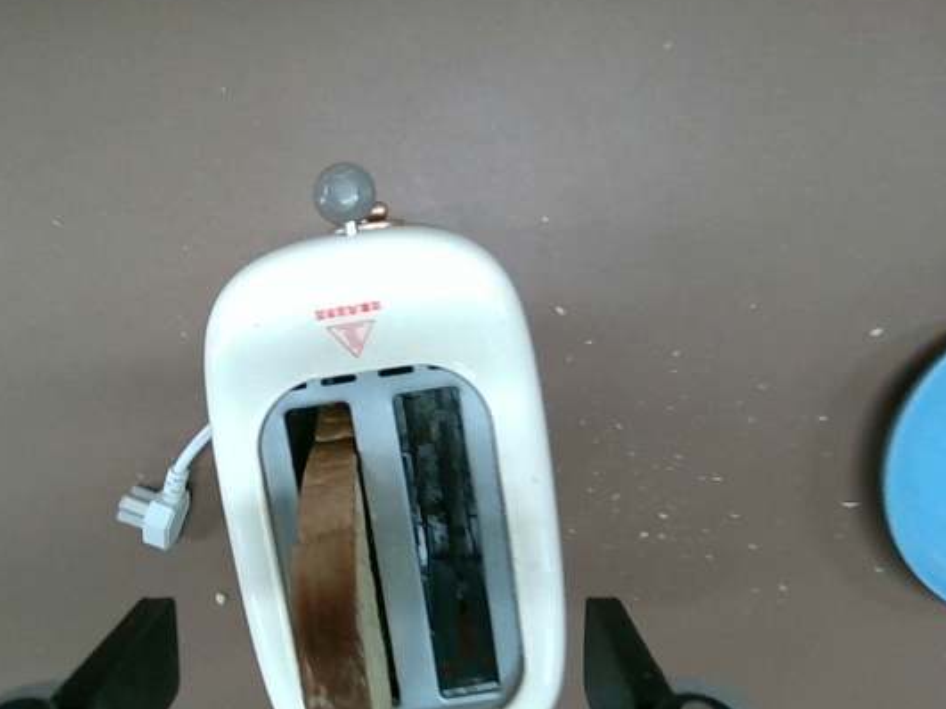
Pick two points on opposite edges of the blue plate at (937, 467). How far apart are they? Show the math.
True size: about 14.7 cm
Opposite edges: (937, 362), (937, 594)
Size in the image = 594 - 362 = 232 px
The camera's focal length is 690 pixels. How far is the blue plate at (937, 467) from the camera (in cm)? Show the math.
Depth = focal length * true size / size in the image = 690 * 14.7 / 232 = 43.7 cm
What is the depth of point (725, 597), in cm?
44.6
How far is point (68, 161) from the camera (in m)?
0.400
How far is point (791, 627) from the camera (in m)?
0.450
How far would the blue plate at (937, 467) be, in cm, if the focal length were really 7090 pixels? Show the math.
Depth = focal length * true size / size in the image = 7090 * 14.7 / 232 = 449.2 cm
